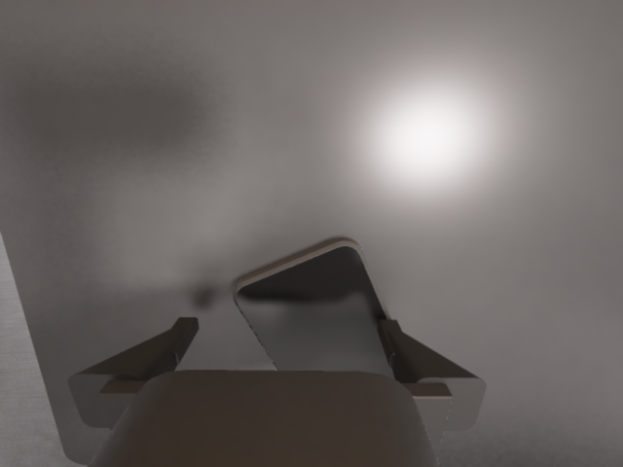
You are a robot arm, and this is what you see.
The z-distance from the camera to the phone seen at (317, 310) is 5.5 in.
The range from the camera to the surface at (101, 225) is 5.2 in.
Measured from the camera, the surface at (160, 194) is 5.0 in away.
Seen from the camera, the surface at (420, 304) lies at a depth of 5.9 in.
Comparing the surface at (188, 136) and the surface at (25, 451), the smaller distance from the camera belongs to the surface at (188, 136).
